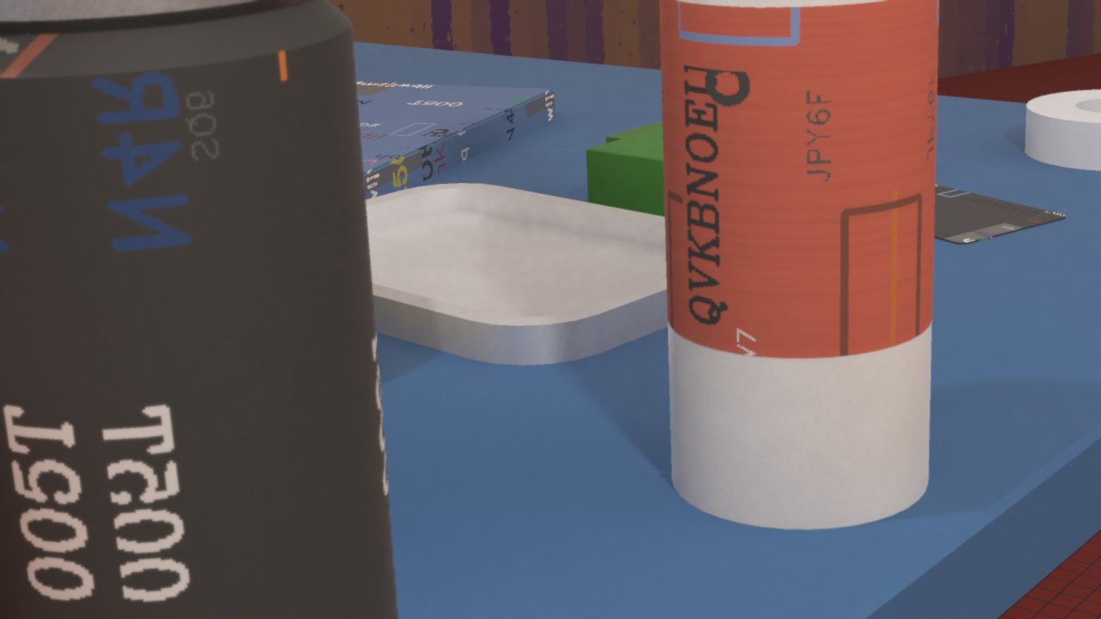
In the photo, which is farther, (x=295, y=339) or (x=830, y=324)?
(x=830, y=324)

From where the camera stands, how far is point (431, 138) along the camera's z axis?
2.428 feet

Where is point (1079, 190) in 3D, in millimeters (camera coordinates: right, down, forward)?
(200, -45, 665)

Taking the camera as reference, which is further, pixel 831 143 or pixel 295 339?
pixel 831 143

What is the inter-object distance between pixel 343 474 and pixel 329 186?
0.044 meters

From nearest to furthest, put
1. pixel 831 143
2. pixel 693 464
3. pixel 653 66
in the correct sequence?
pixel 831 143 → pixel 693 464 → pixel 653 66

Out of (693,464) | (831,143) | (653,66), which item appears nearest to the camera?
(831,143)

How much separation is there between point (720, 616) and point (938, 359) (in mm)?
165

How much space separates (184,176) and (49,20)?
2.7cm

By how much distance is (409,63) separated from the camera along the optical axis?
1.013 m

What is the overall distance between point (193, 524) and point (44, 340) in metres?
0.034

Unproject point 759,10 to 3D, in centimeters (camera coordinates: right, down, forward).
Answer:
(4.2, -6.1, 35.8)

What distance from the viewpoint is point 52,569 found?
254mm

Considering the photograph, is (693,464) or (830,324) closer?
(830,324)

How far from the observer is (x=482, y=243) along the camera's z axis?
61.9 centimetres

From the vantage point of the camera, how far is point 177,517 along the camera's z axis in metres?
0.250

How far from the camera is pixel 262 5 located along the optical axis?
0.243 m

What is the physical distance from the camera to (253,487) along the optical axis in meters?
0.254

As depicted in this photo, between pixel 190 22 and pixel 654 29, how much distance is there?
3801 millimetres

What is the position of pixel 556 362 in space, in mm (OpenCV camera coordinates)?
(2, 15, 503)

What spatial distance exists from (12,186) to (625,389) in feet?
0.865

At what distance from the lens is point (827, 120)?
362mm

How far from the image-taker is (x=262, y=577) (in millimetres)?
258
